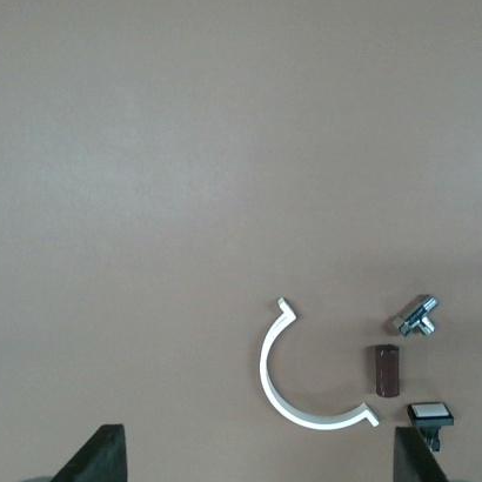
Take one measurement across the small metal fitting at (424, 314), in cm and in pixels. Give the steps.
True span ≈ 5.9 cm
Edges: (403, 335), (438, 302)
Span in the image = √((438 − 403)² + (335 − 302)²) = 48 px
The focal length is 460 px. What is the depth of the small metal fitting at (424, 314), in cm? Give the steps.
Depth = focal length × true span / span in the image = 460 × 5.9 / 48 = 56.5 cm
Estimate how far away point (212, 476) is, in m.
0.606
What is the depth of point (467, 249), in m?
0.565
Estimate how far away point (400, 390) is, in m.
0.591
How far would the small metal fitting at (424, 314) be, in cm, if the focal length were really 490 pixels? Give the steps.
Depth = focal length × true span / span in the image = 490 × 5.9 / 48 = 60.2 cm
